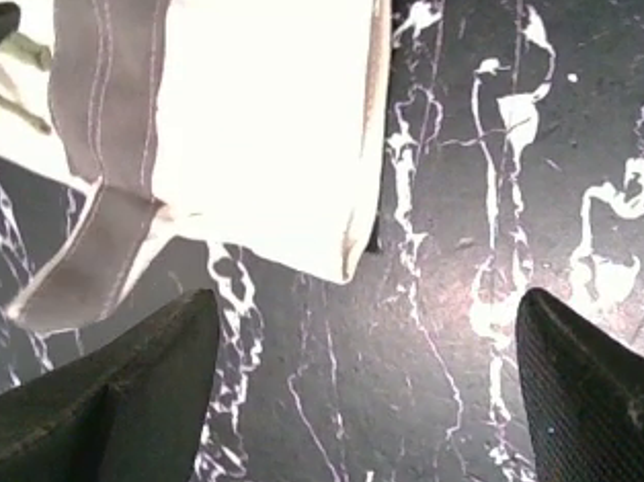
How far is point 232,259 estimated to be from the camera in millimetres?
364

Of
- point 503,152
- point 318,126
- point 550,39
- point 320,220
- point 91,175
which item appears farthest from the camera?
point 91,175

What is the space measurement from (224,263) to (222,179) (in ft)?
0.19

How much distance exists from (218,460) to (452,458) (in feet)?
0.46

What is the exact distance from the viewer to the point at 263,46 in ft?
0.94

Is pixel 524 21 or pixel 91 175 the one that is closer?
pixel 524 21

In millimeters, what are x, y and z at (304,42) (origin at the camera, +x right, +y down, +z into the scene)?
(-6, -70, 279)

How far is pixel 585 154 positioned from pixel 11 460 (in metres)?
0.22

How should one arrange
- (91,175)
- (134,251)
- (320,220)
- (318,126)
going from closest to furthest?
(318,126) < (320,220) < (134,251) < (91,175)

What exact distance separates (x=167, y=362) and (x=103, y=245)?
0.815 feet

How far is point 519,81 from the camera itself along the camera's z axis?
0.26 metres

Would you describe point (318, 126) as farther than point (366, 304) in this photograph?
No

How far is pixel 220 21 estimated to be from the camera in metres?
0.29

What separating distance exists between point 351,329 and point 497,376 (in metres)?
0.07

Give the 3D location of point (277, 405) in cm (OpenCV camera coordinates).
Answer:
(-2.0, 7.5, 37.9)

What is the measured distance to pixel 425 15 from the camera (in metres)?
0.27

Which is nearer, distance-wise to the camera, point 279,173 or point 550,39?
point 550,39

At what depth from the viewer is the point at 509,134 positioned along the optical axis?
265 mm

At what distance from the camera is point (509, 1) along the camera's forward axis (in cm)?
24.9

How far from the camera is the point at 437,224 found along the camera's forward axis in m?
0.29

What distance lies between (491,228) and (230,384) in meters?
0.17

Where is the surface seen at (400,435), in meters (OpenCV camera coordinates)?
(0.034, 0.081, 0.341)

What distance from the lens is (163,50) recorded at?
1.023 feet
